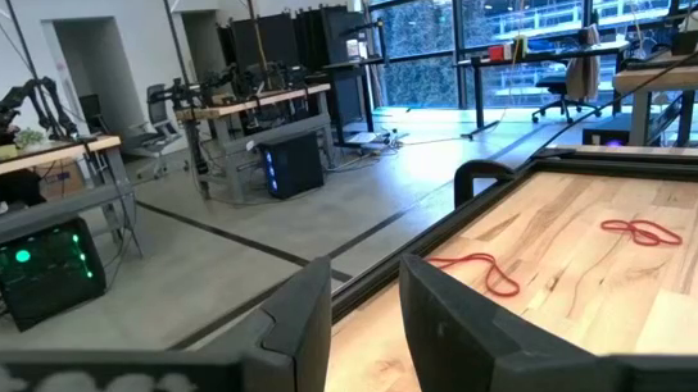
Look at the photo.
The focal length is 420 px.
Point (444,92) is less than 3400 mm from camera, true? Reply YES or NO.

NO

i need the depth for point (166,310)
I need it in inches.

I'd say 86.0 in.

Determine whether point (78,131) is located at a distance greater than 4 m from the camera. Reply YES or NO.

NO

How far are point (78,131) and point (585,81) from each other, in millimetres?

Looks like 4138 mm.

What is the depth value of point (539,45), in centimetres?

About 404.7 cm from the camera.

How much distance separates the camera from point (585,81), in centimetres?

It's about 376.3 cm away.

